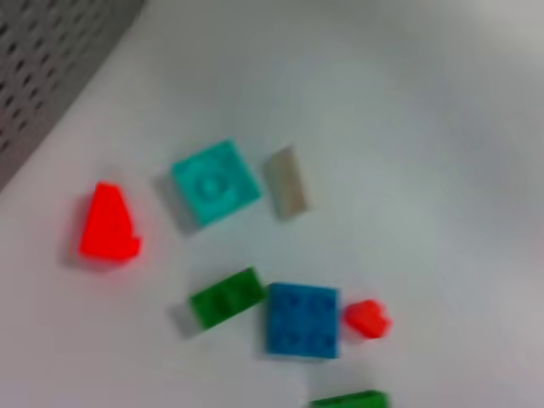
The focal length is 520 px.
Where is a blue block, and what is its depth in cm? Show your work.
Pixel: (303, 312)
Edge pixels: (267, 318), (337, 323)
Apparent size = sqrt((337 - 267)^2 + (323 - 318)^2) = 70 px
Real size ≈ 3.1 cm
Depth = focal length * real size / apparent size = 520 * 3.1 / 70 = 23.0 cm
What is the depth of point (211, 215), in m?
0.233
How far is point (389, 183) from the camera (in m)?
0.266
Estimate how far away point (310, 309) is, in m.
0.229
